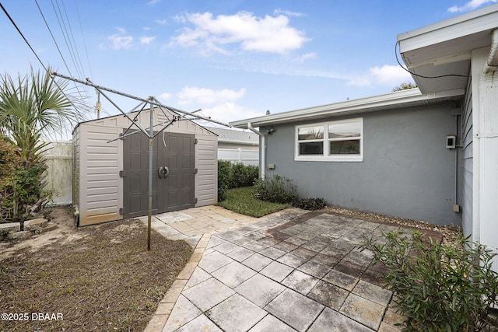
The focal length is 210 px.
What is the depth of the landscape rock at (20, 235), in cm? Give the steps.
Edge pixels: (10, 236), (31, 234)
Physical span ≈ 33.7 cm
Apparent span = √((31 - 10)² + (236 - 234)²) = 21 px
Distance from the camera = focal length × physical span / apparent span = 210 × 33.7 / 21 = 337.0 cm
